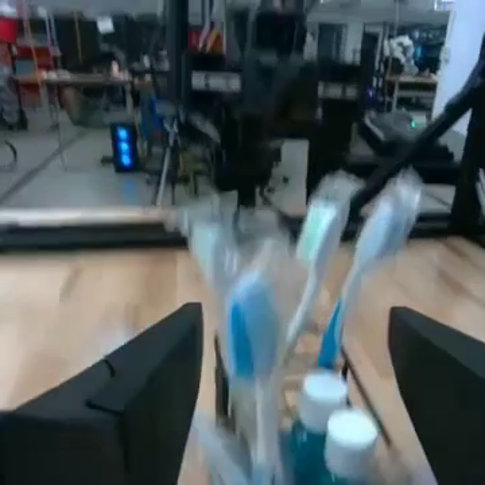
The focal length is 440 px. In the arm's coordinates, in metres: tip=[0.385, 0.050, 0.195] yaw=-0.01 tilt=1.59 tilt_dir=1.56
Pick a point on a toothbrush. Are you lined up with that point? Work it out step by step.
Toothbrush: at (390, 224)
Where the gripper would land, going straight down: below the picture
Error right in the picture ≈ 0.050 m
Error up in the picture ≈ 0.094 m
Picture right, in the arm's axes = (cos(yaw), sin(yaw)) = (cos(-0.01), sin(-0.01)) = (1.000, -0.010)
Picture up, in the arm's axes = (-sin(yaw), cos(yaw)) = (0.010, 1.000)
Move = error right * picture right + error up * picture up = 0.050 * (1.000, -0.010) + 0.094 * (0.010, 1.000) = (0.051, 0.093) m
Goal = tip + move = (0.385, 0.050) + (0.051, 0.093) = (0.436, 0.143) m
Length of the move = sqrt(0.051^2 + 0.093^2) = 0.106 m
Lined up (within 0.02 m)? 0.106 >= 0.02, so no
